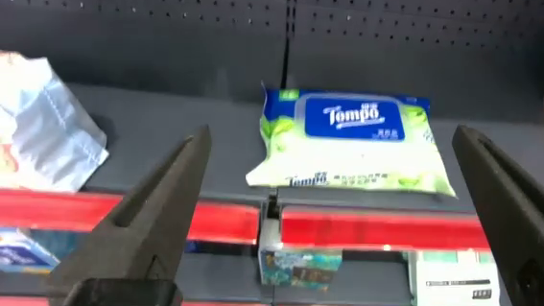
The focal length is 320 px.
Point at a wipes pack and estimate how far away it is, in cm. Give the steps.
Pixel: (350, 141)
Edge pixels: (262, 136), (435, 145)
Size in pixels = √((435 - 262)² + (145 - 136)²) = 173 px
Physical size ≈ 17.4 cm
Depth = focal length · physical size / size in pixels = 320 · 17.4 / 173 = 32.2 cm
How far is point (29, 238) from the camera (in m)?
0.51
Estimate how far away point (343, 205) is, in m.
0.32
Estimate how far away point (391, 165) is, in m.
0.30
